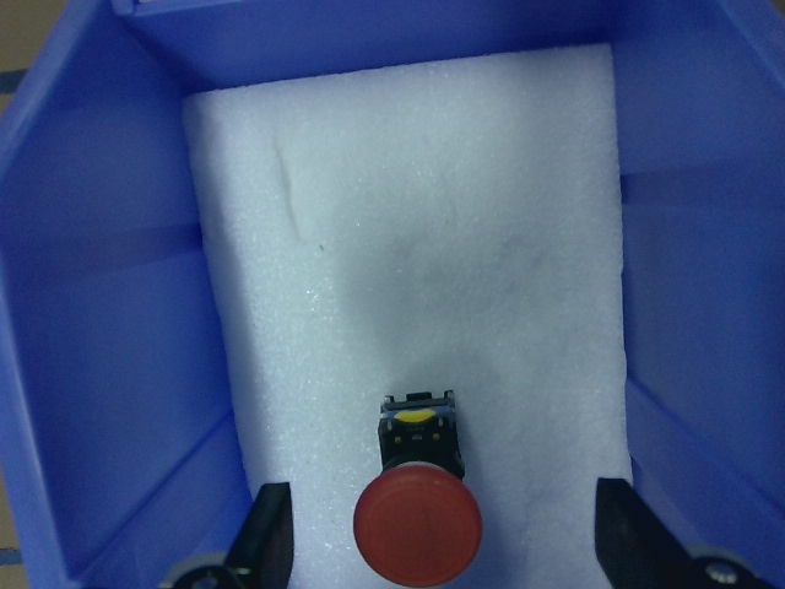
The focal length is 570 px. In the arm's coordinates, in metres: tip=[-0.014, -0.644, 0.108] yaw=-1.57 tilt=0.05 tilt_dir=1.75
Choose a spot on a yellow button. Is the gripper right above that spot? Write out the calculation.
Yellow button: pixel (418, 416)
Where the gripper would land: (439, 493)
Gap right in the picture ≈ -0.007 m
Gap up in the picture ≈ 0.009 m
Picture right, in the arm's axes = (cos(yaw), sin(yaw)) = (cos(-1.57), sin(-1.57)) = (0.001, -1.000)
Picture up, in the arm's axes = (-sin(yaw), cos(yaw)) = (1.000, 0.001)
Move = gap right × picture right + gap up × picture up = -0.007 × (0.001, -1.000) + 0.009 × (1.000, 0.001) = (0.009, 0.007) m
New position = tip + move = (-0.014, -0.644) + (0.009, 0.007) = (-0.005, -0.637) m
Distance to move = √(0.009² + 0.007²) = 0.011 m
Lined up (within 0.02 m)? 0.011 < 0.02, so yes
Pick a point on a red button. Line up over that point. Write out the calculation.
Red button: pixel (418, 522)
Where the gripper would land: (439, 493)
Gap right in the picture ≈ -0.006 m
Gap up in the picture ≈ -0.009 m
Picture right, in the arm's axes = (cos(yaw), sin(yaw)) = (cos(-1.57), sin(-1.57)) = (0.001, -1.000)
Picture up, in the arm's axes = (-sin(yaw), cos(yaw)) = (1.000, 0.001)
Move = gap right × picture right + gap up × picture up = -0.006 × (0.001, -1.000) + (-0.009) × (1.000, 0.001) = (-0.009, 0.006) m
New position = tip + move = (-0.014, -0.644) + (-0.009, 0.006) = (-0.023, -0.638) m
Distance to move = √((-0.009)² + 0.006²) = 0.011 m
Lined up already (within 0.02 m)? 0.011 < 0.02, so yes
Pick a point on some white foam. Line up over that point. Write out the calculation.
White foam: pixel (412, 221)
Where the gripper would land: (439, 493)
Gap right in the picture ≈ -0.008 m
Gap up in the picture ≈ 0.079 m
Picture right, in the arm's axes = (cos(yaw), sin(yaw)) = (cos(-1.57), sin(-1.57)) = (0.001, -1.000)
Picture up, in the arm's axes = (-sin(yaw), cos(yaw)) = (1.000, 0.001)
Move = gap right × picture right + gap up × picture up = -0.008 × (0.001, -1.000) + 0.079 × (1.000, 0.001) = (0.079, 0.008) m
New position = tip + move = (-0.014, -0.644) + (0.079, 0.008) = (0.065, -0.636) m
Distance to move = √(0.079² + 0.008²) = 0.079 m
Lined up already (within 0.02 m)? 0.079 ≥ 0.02, so no
